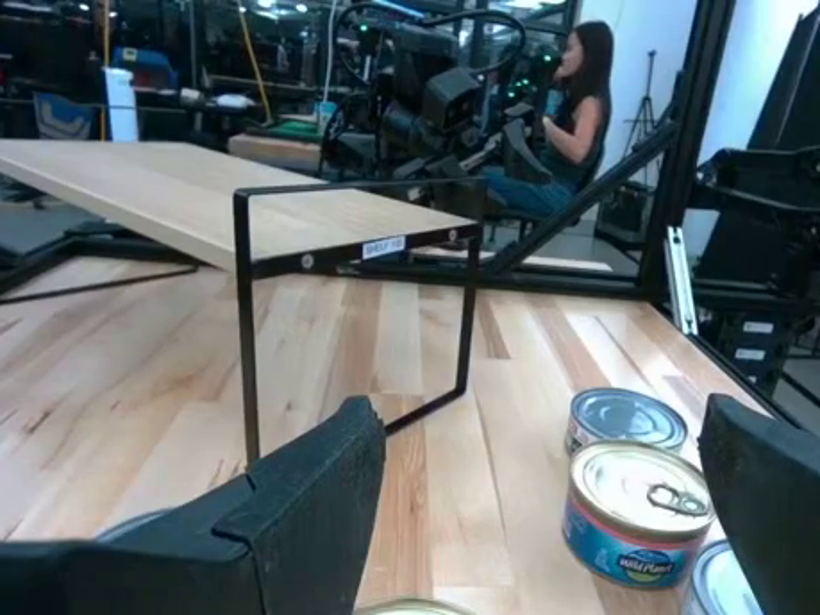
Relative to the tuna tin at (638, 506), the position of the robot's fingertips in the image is higher.
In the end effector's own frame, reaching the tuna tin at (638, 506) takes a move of 6.3 centimeters to the right, 12.3 centimeters down and 13.8 centimeters forward.
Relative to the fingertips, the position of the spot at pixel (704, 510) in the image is lower.
